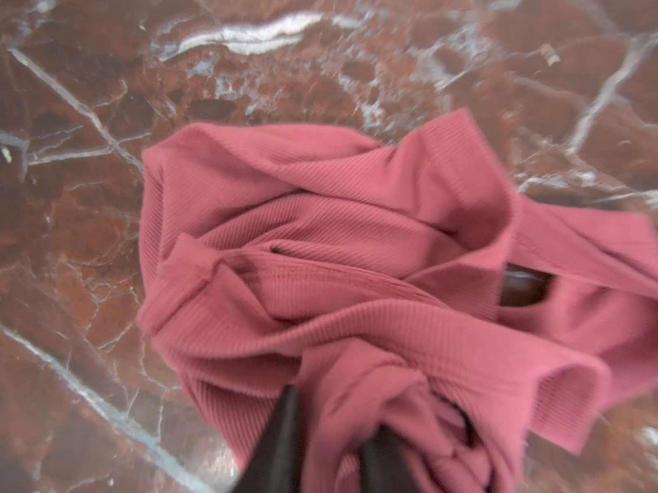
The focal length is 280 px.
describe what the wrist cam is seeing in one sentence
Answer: A crumpled pink ribbed cloth or garment lies on a reddish-brown marbled surface, with blurry dark gripper fingers at the bottom edge.
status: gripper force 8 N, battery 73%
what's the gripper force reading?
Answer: 8 N
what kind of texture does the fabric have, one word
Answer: Ribbed
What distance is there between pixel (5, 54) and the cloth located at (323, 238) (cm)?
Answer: 22.5
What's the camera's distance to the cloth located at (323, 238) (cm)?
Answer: 12.6
